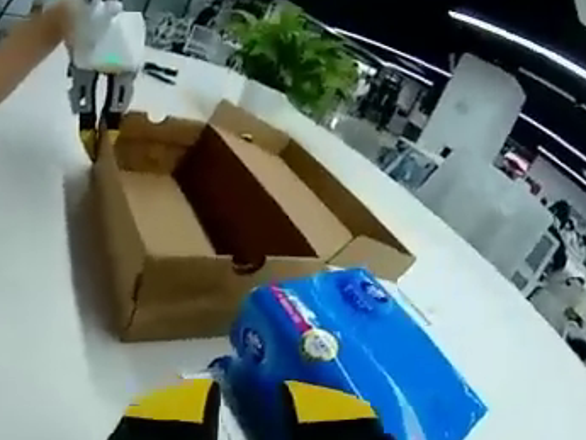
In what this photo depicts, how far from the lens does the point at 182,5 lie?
4.970m

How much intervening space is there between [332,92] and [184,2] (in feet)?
18.115

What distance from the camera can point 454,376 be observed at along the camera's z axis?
0.183m

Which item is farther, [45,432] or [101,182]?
[101,182]

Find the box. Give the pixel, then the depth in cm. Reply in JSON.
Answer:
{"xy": [208, 216], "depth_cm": 44.7}

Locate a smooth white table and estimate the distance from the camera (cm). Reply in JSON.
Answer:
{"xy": [29, 318], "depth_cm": 21.3}

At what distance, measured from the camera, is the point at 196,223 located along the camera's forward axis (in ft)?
1.430

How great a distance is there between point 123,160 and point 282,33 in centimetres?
57.1

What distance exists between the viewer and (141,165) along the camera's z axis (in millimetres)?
467

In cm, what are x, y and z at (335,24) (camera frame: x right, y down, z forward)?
(77.2, -307.5, 507.1)

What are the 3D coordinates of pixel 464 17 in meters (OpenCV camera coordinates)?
(2.080, -2.290, 3.326)

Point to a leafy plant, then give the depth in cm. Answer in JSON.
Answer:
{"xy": [301, 55], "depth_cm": 82.8}

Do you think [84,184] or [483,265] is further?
[483,265]

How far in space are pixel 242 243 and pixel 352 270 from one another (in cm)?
18.8

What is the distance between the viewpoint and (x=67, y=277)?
0.876 ft

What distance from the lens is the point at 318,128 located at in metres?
1.475

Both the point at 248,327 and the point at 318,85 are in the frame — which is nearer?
the point at 248,327

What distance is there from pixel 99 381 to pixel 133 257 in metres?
0.096

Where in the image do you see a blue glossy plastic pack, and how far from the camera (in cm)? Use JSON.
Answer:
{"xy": [360, 361], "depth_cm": 16.6}

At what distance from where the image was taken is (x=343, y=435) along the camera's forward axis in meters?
0.081

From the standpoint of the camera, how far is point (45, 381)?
18.3 cm
